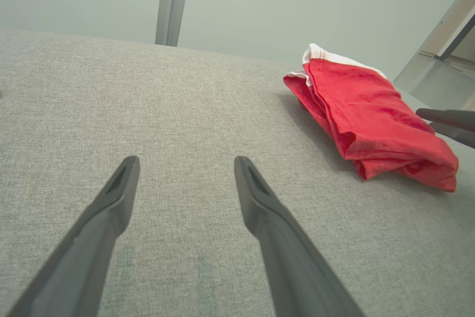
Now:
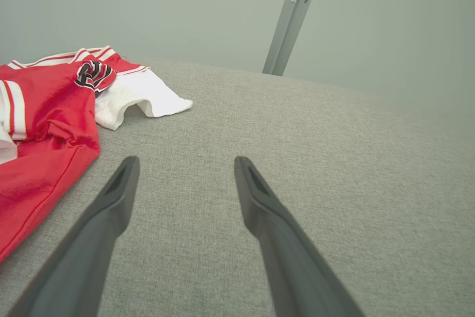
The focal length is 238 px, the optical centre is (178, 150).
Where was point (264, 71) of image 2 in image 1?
[156, 39]
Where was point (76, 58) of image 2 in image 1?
out of view
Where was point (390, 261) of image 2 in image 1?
[233, 269]
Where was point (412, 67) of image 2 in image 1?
[296, 31]
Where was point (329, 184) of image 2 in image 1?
[171, 177]
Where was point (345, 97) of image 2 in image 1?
[219, 64]
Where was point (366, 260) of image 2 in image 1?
[202, 276]
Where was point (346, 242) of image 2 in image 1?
[180, 256]
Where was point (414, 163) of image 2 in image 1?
[277, 132]
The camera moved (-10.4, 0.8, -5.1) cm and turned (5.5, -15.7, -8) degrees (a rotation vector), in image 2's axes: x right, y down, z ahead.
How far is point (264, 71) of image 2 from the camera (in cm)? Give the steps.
Same point in image 1: (156, 39)
Lens distortion: small
Corrected for the turn = (156, 39) rotated by (-5.5, 15.7, 8) degrees = (235, 66)
Disparity in x = 235 - 264 = -29 px
Pixels from centre = 235 - 178 = 57 px
Depth = (focal length · move right - pixels from centre · move ahead) / disparity = (238 · (-10.4) - 57 · (-5.1)) / (-29) = (-2475.2 - (-290.7)) / (-29) = -2184.5 / (-29) = 75.3 cm
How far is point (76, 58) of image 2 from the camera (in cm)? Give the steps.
Same point in image 1: out of view, so can't triangulate
Estimated depth ≈ 33.3 cm
